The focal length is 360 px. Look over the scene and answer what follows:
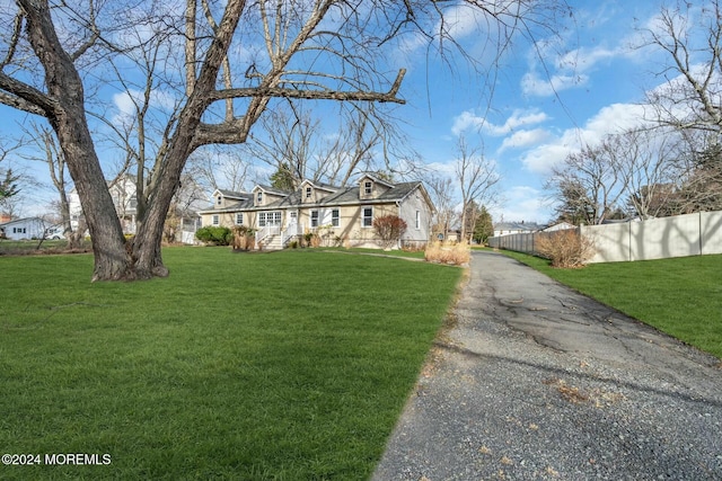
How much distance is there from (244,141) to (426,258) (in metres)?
10.2

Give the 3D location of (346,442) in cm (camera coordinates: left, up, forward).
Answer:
(9, -124, 220)

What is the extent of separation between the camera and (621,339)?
487 cm

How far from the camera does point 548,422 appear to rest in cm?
257

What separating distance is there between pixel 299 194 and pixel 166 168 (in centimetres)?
2244

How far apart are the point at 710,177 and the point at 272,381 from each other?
2427 cm

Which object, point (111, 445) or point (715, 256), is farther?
point (715, 256)

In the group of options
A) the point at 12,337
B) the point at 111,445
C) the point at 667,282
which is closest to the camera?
the point at 111,445

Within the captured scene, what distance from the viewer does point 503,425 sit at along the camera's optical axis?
2.52m

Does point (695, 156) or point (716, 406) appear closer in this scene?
point (716, 406)

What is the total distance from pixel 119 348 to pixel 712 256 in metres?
19.0

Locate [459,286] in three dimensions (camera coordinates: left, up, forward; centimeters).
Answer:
(-263, -123, 957)

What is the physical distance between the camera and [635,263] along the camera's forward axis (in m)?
14.0

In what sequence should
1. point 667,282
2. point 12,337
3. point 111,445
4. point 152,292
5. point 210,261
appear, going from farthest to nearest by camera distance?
point 210,261 → point 667,282 → point 152,292 → point 12,337 → point 111,445

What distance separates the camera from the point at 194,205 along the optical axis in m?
43.8

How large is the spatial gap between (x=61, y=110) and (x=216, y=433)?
24.4 feet

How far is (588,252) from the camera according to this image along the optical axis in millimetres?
14367

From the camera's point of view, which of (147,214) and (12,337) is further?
(147,214)

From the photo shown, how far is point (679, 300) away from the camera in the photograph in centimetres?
701

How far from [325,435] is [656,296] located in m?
8.23

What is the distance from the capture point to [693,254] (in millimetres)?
14797

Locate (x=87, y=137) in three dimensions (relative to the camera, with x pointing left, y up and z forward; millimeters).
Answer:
(5439, 2041, 7137)

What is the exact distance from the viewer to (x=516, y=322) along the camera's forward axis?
19.0 ft
